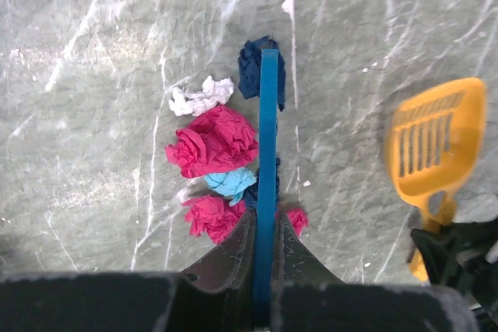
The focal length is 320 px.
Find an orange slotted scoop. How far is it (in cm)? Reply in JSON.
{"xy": [435, 134], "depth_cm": 33.6}
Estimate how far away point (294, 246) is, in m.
0.101
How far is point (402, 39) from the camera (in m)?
0.297
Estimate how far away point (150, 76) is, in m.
0.252
